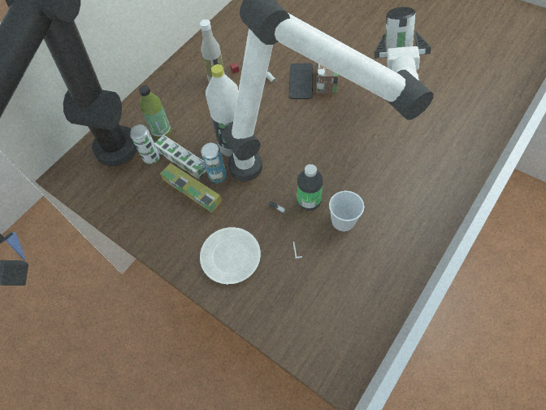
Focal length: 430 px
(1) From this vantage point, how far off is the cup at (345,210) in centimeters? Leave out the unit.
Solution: 119.2
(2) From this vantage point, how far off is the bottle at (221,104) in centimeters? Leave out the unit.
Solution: 111.2
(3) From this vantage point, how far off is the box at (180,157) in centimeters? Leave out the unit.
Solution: 127.0
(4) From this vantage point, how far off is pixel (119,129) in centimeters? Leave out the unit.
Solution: 126.7
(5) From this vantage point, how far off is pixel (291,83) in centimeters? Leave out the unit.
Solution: 143.9
